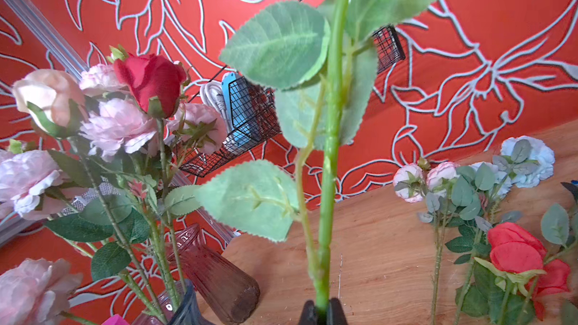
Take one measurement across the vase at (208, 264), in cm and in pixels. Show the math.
True size ~ 23.1 cm
Edges: (181, 230), (250, 315)
Size in pixels = sqrt((250 - 181)**2 + (315 - 230)**2) = 109 px
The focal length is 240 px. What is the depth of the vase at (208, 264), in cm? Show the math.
Depth = focal length * true size / size in pixels = 240 * 23.1 / 109 = 50.9 cm
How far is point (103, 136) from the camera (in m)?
0.238
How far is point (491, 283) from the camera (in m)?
0.299
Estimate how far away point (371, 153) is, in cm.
63.1
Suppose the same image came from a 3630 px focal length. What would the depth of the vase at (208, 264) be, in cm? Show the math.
Depth = focal length * true size / size in pixels = 3630 * 23.1 / 109 = 769.3 cm
